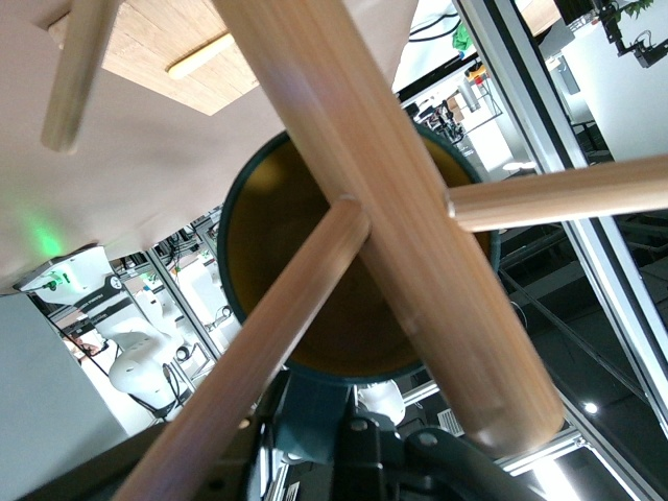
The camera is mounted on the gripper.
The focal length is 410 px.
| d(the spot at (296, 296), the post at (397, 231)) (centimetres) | 2.7 |
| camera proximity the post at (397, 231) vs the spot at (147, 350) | post at (397, 231) |
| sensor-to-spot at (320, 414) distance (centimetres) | 12.0 |
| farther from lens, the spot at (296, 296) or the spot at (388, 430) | spot at (388, 430) |
